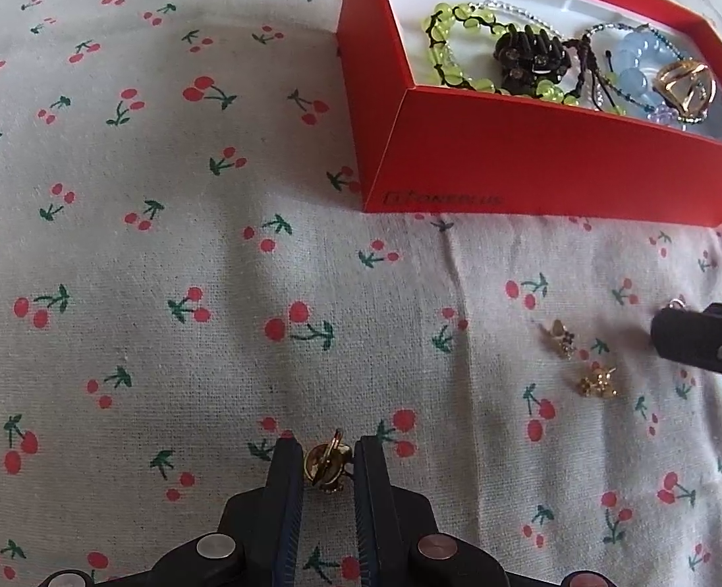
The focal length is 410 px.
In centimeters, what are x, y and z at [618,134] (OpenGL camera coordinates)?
(7.7, 4.8, -12.5)

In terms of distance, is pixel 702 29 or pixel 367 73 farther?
pixel 702 29

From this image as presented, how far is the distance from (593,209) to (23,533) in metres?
0.221

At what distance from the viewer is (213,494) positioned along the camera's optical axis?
118 mm

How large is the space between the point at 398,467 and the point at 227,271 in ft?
0.245

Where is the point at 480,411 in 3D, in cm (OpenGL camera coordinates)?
(3.6, -3.5, -13.8)

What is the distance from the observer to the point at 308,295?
14.0 centimetres

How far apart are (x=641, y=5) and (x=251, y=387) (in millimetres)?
232

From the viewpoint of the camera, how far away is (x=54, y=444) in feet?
0.372

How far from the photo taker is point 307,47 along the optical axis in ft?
0.578

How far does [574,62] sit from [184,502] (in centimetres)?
19.3

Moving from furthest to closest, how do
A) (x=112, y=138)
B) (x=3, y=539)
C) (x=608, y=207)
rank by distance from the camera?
1. (x=608, y=207)
2. (x=112, y=138)
3. (x=3, y=539)

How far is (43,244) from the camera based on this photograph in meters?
0.131

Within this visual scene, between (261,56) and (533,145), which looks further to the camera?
(261,56)

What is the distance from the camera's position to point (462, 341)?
0.474 feet

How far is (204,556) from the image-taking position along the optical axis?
0.072 metres

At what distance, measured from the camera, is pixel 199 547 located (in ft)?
0.244
